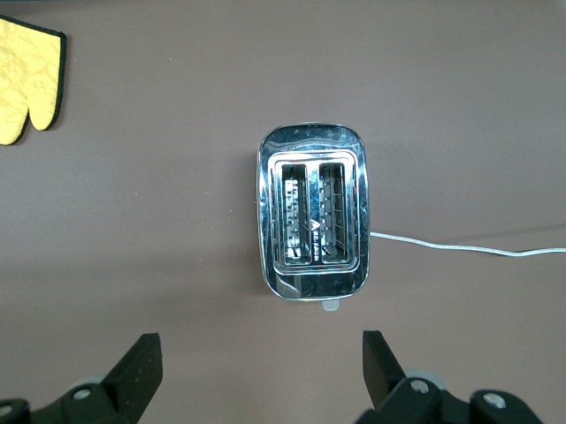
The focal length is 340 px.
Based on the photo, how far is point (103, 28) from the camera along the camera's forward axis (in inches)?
25.18

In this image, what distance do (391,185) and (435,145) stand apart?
114 millimetres

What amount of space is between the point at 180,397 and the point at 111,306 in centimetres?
22.4

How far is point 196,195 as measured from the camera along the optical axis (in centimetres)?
65.2

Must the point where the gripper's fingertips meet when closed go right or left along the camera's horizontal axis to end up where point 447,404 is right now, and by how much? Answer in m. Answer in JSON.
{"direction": "right", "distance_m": 0.059}

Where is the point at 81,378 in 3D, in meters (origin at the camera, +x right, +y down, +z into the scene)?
(-0.397, 0.323, 0.661)

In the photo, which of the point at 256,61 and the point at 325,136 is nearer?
the point at 325,136

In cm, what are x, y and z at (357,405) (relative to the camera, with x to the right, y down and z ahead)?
(14.3, 38.1, 67.1)

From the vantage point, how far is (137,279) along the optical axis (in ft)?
2.15

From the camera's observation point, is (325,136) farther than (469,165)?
No

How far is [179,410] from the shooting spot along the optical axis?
26.27 inches

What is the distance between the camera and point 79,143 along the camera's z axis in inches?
25.41

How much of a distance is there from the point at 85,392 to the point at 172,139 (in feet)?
1.96

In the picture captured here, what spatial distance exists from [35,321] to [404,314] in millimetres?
716

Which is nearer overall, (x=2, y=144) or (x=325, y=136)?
(x=325, y=136)

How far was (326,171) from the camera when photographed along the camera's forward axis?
19.71 inches

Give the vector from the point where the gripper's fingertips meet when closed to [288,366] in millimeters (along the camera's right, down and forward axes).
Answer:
(18, 239, 503)

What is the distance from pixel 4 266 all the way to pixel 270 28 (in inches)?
26.80

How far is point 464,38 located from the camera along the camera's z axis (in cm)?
64.7

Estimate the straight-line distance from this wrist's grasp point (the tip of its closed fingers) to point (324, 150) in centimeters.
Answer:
34.6

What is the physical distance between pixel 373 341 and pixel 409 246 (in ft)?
1.84

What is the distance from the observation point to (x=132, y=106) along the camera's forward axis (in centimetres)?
64.5

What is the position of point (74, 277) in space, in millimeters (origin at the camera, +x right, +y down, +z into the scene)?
(-406, 124, 654)

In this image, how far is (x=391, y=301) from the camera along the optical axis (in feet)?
2.18

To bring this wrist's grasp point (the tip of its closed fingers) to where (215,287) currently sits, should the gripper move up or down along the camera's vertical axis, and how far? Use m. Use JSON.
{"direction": "down", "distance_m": 0.083}
